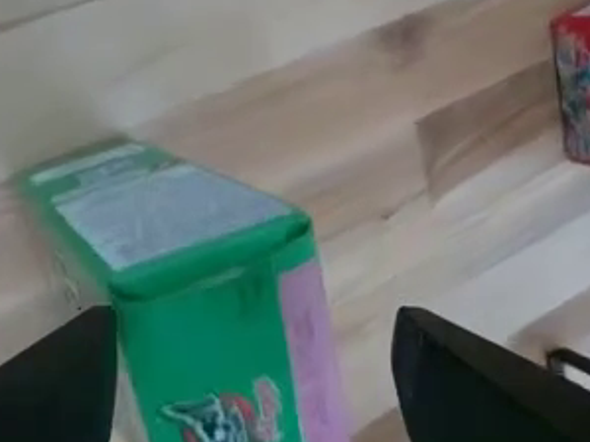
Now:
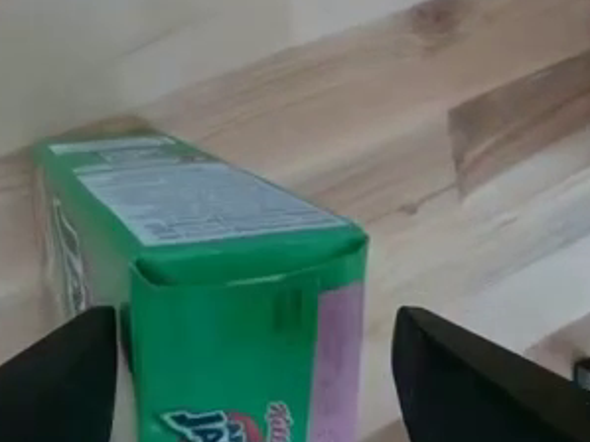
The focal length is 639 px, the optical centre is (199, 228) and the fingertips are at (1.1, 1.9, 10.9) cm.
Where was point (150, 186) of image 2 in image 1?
[119, 205]
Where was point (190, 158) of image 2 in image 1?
[157, 166]
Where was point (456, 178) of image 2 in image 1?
[428, 184]
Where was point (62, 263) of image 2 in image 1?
[59, 278]
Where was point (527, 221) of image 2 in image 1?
[497, 221]
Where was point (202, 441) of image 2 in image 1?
[201, 423]
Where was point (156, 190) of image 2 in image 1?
[124, 208]
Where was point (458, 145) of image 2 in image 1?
[428, 153]
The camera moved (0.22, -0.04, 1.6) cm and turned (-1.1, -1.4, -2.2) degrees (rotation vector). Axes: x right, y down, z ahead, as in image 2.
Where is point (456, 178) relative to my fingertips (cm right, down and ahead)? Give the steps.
Same point in image 1: (428, 184)
Lens distortion: small
Corrected for the turn = (428, 184) rotated by (1.1, 1.4, 2.2) degrees = (448, 180)
Shift in x = 448 - 456 = -8 px, too small to triangulate
Estimated depth: about 26.4 cm
Right of the camera = (x - centre x) * depth / focal length = (456 - 199) * 26.4 / 639 = 10.6 cm
Down from the camera = (y - centre y) * depth / focal length = (178 - 228) * 26.4 / 639 = -2.1 cm
From the fingertips = (right, down, depth) - fingertips = (10.6, -2.1, 26.4) - (1.1, 1.9, 10.9) = (9.5, -4.0, 15.5) cm
Between the fingers? no
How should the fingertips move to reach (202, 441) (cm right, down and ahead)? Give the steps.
Same point in image 1: (201, 423)
Lens distortion: small
Corrected for the turn = (201, 423) rotated by (1.1, 1.4, 2.2) degrees = (209, 410)
Shift in y = 410 - 441 = -31 px
Pixels from centre = 410 - 228 = 182 px
Depth = (focal length * move down - pixels from centre * move ahead) / shift = (639 * (-0.04) - 182 * 1.6) / (-31) = (-25.56 - 291.2) / (-31) = -316.76 / (-31) = 10.2 cm
Right of the camera = (x - centre x) * depth / focal length = (202 - 199) * 10.2 / 639 = 0.0 cm
Down from the camera = (y - centre y) * depth / focal length = (441 - 228) * 10.2 / 639 = 3.4 cm
From the fingertips = (right, down, depth) - fingertips = (0.0, 3.4, 10.2) - (1.1, 1.9, 10.9) = (-1.1, 1.5, -0.7) cm
Between the fingers? maybe
